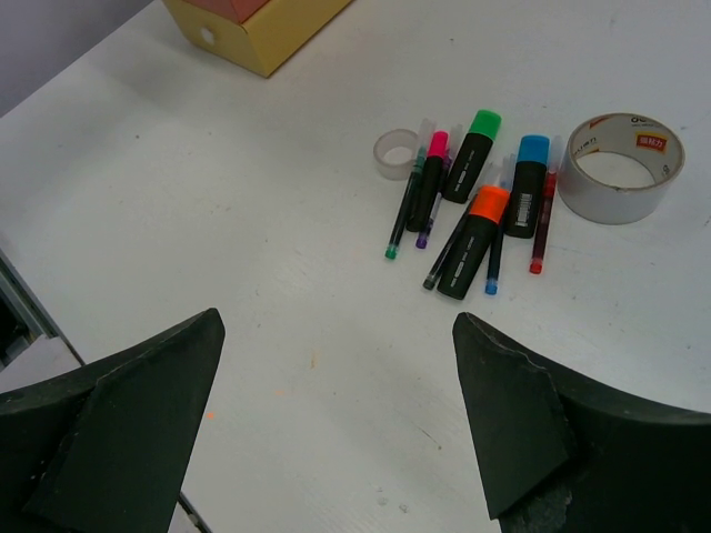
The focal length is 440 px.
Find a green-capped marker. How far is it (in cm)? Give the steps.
Pixel: (478, 143)
Edge pixels: (459, 150), (485, 162)
Size in the image = √((485 - 459)² + (162 - 150)²) = 29 px
Actual size ≈ 2.7 cm
Distance = focal length · actual size / size in the image = 440 · 2.7 / 29 = 41.0 cm
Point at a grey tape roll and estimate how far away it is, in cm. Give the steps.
Pixel: (638, 138)
Edge pixels: (592, 220), (644, 117)
Size in the image = √((644 - 592)² + (220 - 117)²) = 115 px
Actual size ≈ 9.5 cm
Distance = focal length · actual size / size in the image = 440 · 9.5 / 115 = 36.3 cm
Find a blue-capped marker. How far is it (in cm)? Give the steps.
Pixel: (529, 178)
Edge pixels: (513, 183), (542, 189)
Size in the image = √((542 - 513)² + (189 - 183)²) = 30 px
Actual size ≈ 2.5 cm
Distance = focal length · actual size / size in the image = 440 · 2.5 / 30 = 36.7 cm
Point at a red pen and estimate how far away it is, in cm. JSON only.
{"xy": [553, 161], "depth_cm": 39.7}
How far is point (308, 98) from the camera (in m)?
0.518
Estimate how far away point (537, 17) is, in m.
0.500
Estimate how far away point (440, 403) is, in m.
0.330
